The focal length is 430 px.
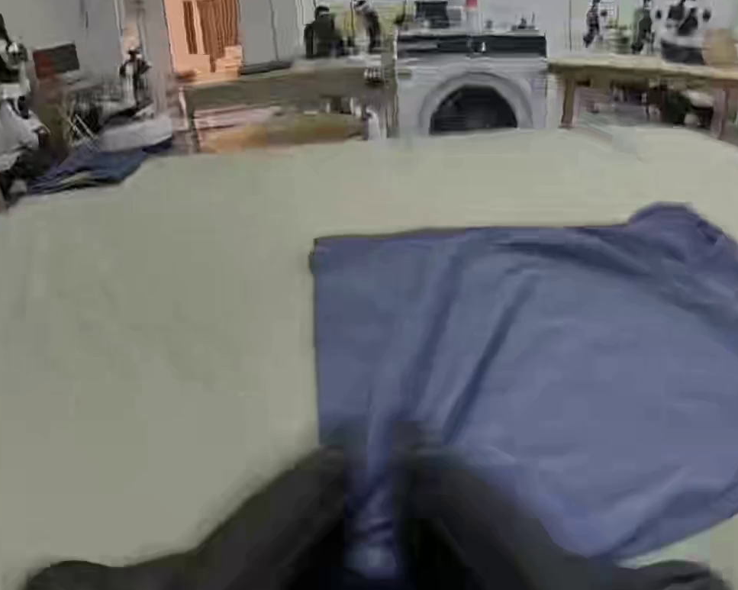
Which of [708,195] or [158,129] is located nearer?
[708,195]

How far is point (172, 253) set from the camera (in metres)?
0.58

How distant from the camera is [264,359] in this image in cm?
39.7

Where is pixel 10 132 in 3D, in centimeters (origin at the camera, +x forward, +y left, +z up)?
(259.7, 296.9, 120.0)

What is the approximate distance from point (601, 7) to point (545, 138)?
6.27 m

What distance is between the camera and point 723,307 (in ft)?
1.22

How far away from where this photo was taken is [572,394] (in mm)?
331

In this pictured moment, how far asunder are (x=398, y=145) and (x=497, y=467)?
890mm

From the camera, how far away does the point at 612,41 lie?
17.219 feet

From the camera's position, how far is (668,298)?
0.41 meters

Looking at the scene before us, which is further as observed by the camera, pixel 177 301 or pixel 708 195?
pixel 708 195

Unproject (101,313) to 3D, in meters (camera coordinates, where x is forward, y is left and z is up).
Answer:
(0.460, 0.318, -0.032)

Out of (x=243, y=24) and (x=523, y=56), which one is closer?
(x=523, y=56)

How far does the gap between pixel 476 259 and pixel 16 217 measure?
95.1 cm

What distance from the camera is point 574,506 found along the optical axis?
25.3 centimetres

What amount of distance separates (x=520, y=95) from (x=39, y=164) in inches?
134.55

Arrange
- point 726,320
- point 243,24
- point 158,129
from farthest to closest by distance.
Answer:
point 243,24
point 158,129
point 726,320

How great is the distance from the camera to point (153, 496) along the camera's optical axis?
0.900ft

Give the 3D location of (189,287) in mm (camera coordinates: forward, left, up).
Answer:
(506, 219, 5)

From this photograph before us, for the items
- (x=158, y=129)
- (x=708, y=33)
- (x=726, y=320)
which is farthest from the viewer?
(x=158, y=129)

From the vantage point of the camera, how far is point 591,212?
62.1cm

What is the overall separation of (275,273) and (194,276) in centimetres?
10.6

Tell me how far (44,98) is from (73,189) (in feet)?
12.57
